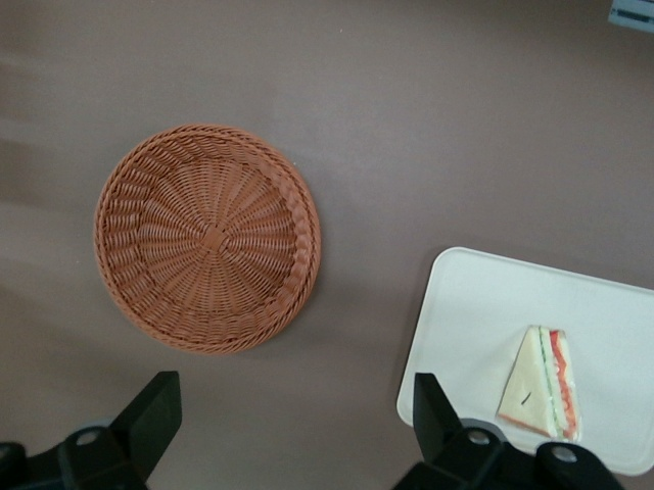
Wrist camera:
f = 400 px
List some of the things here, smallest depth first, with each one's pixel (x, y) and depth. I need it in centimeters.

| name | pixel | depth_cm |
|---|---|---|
| sandwich | [540, 395] | 53.3 |
| round wicker basket | [206, 238] | 53.9 |
| white tray | [477, 308] | 55.0 |

